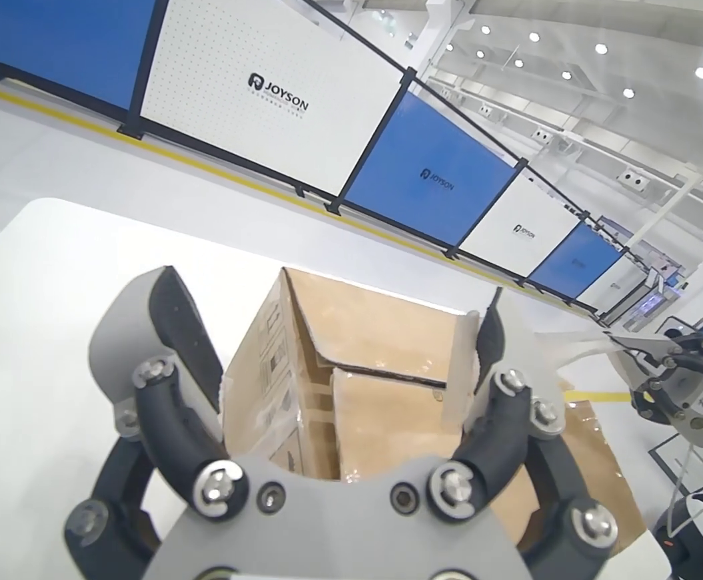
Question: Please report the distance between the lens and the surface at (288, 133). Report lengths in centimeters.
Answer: 215.5 cm

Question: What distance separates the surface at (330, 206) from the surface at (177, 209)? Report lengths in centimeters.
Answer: 129.5 cm

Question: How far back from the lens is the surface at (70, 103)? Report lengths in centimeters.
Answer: 169.3 cm

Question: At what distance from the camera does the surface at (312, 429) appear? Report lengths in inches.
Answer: 7.0 in

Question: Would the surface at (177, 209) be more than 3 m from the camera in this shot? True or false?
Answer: False

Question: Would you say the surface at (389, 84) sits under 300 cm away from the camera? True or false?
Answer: True

